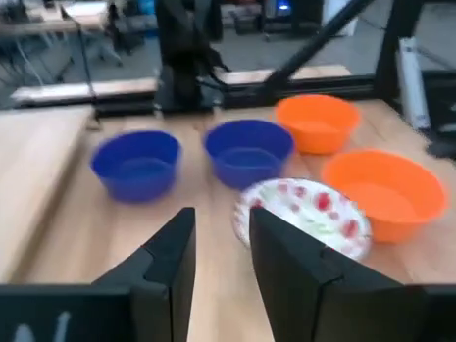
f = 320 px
the solid blue mini bowl at (135, 159) width ... 11.4 cm
more remote of the solid blue mini bowl at (135, 159) and the red-patterned white bowl at (312, 206) ... the solid blue mini bowl
3D distance between the red-patterned white bowl at (312, 206) and the solid blue mini bowl at (135, 159) ... 25.7 cm
